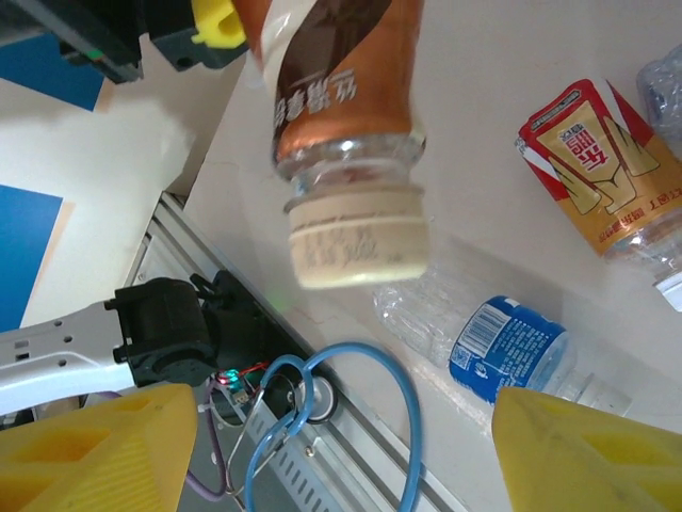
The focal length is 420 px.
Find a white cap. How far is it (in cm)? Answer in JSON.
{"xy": [360, 234], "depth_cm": 8.7}
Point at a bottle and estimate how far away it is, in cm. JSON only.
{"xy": [335, 61], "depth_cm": 8.6}
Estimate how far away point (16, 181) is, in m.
0.509
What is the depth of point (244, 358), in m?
0.413
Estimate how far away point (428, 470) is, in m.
0.316
